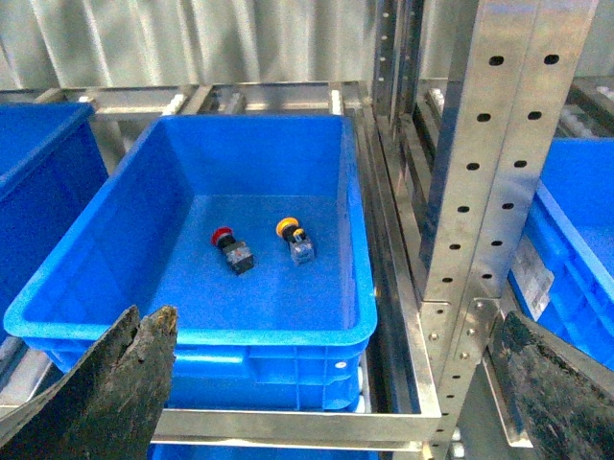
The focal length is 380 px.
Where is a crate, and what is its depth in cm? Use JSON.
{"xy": [265, 349], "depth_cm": 33.4}
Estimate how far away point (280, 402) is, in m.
0.411
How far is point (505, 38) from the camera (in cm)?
26.8
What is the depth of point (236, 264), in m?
0.581
